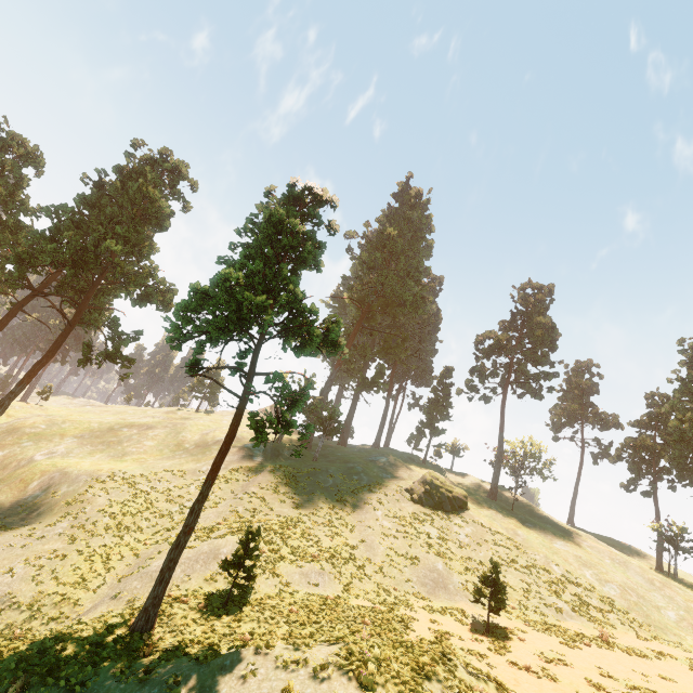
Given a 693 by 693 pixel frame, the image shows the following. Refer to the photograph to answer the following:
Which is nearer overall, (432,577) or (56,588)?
(56,588)

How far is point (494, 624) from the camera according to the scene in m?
20.8

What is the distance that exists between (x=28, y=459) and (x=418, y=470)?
4212cm

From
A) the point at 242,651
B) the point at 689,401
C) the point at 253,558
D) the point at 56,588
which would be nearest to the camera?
the point at 242,651

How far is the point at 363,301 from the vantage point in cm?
5950

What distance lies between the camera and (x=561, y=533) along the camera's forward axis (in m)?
38.7

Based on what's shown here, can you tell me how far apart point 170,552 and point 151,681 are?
16.0 feet

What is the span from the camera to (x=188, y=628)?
14742 mm

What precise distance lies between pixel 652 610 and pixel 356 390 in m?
40.2

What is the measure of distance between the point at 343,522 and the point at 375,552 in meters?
3.93

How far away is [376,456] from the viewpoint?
46219mm

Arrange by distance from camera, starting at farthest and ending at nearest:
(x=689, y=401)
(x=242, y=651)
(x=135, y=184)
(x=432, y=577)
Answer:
(x=689, y=401) → (x=135, y=184) → (x=432, y=577) → (x=242, y=651)

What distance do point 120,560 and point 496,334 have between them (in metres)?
51.5

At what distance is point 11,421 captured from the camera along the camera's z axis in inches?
1601

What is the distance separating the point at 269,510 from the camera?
28828mm

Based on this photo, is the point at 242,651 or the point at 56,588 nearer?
the point at 242,651

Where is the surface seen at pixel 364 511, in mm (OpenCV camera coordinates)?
(1586, 14662, 30766)

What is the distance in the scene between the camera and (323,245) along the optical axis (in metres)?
21.8

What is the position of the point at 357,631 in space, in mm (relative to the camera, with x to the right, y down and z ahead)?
(514, 12911, 15680)

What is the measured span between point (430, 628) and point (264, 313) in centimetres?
1790

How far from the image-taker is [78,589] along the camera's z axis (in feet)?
63.8

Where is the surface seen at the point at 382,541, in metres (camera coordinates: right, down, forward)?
(2.83, 15.23, 27.00)

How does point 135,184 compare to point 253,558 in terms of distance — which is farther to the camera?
point 135,184
